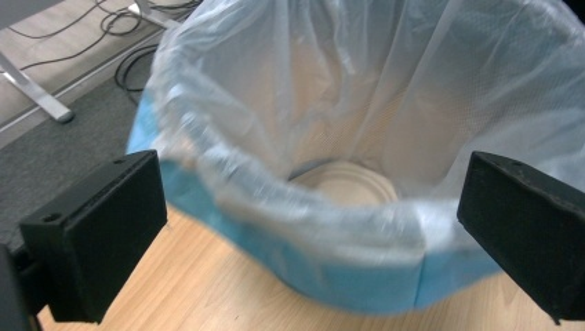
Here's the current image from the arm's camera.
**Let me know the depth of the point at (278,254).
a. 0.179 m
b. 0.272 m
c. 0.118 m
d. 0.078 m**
c

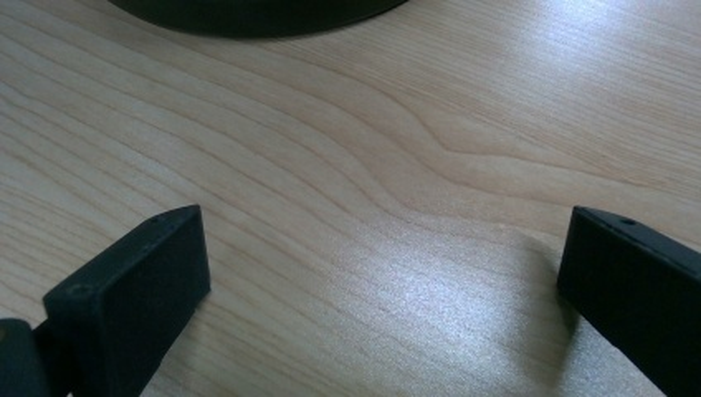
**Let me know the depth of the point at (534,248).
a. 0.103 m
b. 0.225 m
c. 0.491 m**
a

